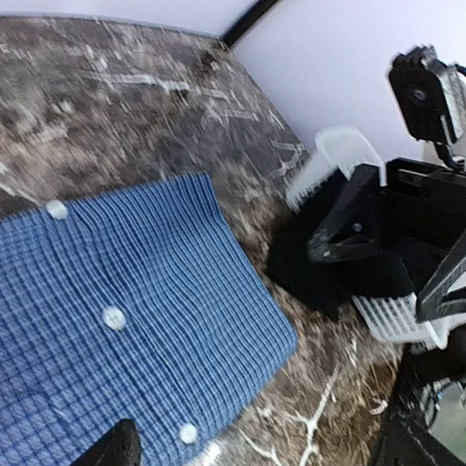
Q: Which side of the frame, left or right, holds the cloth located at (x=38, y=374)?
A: Left
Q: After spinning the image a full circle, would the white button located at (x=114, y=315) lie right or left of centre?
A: Left
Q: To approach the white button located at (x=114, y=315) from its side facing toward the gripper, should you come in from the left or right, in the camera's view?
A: Right
